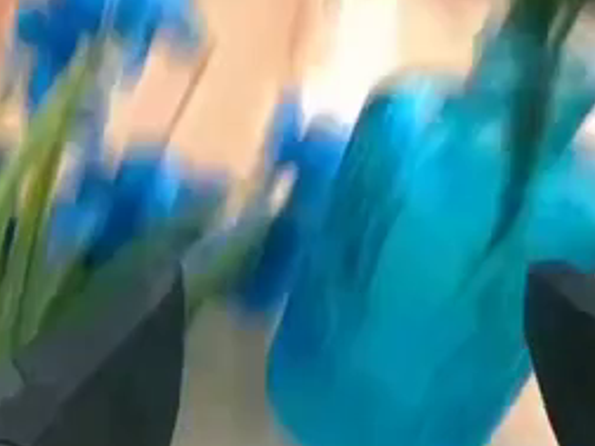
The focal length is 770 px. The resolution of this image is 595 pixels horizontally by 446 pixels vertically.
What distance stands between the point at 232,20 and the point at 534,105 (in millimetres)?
262

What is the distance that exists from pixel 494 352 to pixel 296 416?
0.176 feet

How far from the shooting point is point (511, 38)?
14.8cm

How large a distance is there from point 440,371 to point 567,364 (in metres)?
0.076

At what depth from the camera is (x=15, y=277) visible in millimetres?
157

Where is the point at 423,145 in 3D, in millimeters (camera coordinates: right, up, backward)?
(25, 16, -153)

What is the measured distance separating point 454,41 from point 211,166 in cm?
23.0

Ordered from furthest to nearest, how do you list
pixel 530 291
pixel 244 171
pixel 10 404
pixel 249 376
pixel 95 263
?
pixel 244 171 → pixel 249 376 → pixel 95 263 → pixel 530 291 → pixel 10 404

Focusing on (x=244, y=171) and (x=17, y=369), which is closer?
(x=17, y=369)

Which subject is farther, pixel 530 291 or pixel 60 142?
pixel 60 142

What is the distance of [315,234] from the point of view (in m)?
0.183

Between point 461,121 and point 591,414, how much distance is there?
0.076 meters

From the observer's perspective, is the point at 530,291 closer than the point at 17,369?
No

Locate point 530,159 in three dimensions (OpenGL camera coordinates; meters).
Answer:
(0.045, 0.013, -0.148)

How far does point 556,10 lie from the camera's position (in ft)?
0.467

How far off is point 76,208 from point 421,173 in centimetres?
7.4

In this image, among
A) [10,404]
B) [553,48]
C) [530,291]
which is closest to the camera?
[10,404]

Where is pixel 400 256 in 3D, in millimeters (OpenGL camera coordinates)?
(21, -6, -158)

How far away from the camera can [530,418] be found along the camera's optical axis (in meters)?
0.227

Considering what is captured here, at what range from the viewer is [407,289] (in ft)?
0.527

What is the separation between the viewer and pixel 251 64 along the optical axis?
0.348 metres

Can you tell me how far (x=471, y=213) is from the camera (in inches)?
5.83

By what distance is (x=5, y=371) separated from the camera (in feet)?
0.238
